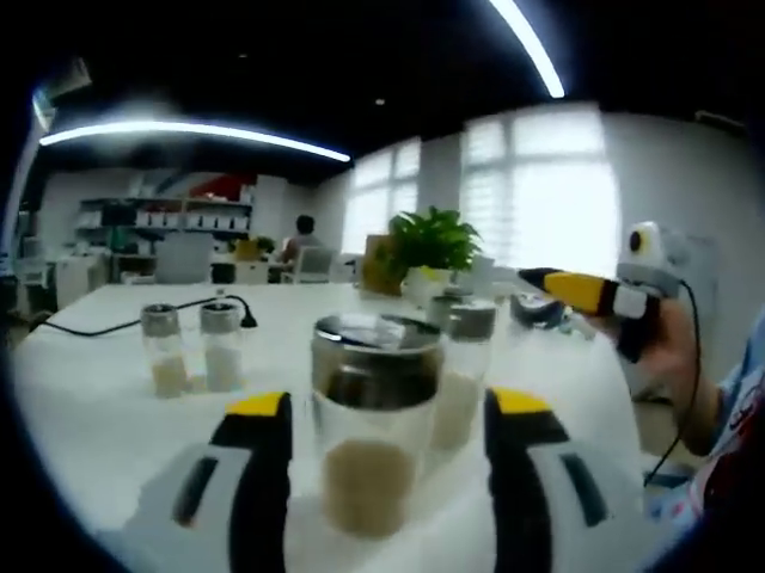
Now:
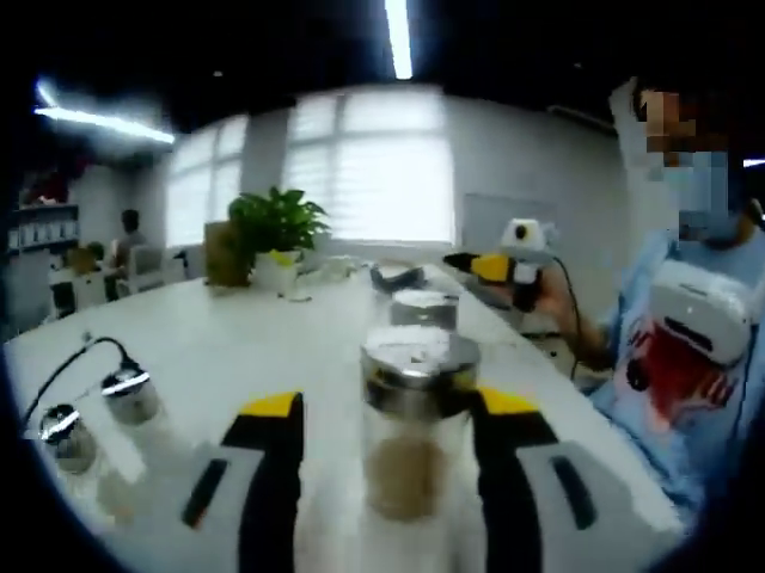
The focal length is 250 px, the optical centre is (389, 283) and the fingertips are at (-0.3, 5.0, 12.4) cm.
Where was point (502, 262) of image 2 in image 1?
[597, 281]
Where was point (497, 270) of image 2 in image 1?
[592, 294]
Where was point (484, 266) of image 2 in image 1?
[570, 287]
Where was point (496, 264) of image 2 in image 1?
[589, 284]
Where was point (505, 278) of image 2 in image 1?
[597, 306]
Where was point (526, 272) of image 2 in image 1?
[633, 300]
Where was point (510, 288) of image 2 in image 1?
[617, 326]
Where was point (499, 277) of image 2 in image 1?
[592, 305]
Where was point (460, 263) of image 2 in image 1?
[536, 278]
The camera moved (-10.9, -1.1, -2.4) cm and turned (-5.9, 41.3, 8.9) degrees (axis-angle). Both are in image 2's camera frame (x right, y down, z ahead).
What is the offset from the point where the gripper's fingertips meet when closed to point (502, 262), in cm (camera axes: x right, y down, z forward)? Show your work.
Same point in image 1: (597, 281)
Lens distortion: too large to triangulate
Depth by eye: about 26.7 cm
Right of the camera: about 13.1 cm
Down from the camera: about -2.5 cm
Offset = (right, down, depth) - fingertips = (13.1, -2.5, 26.7) - (-0.3, 5.0, 12.4) = (13.4, -7.5, 14.3) cm
Would the fingertips close on that exact spot? no
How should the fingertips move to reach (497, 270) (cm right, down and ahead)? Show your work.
Same point in image 1: (592, 294)
Lens distortion: too large to triangulate
Depth by eye: about 26.9 cm
Right of the camera: about 12.6 cm
Down from the camera: about -1.5 cm
Offset = (right, down, depth) - fingertips = (12.6, -1.5, 26.9) - (-0.3, 5.0, 12.4) = (12.9, -6.5, 14.5) cm
Would the fingertips close on that exact spot? no
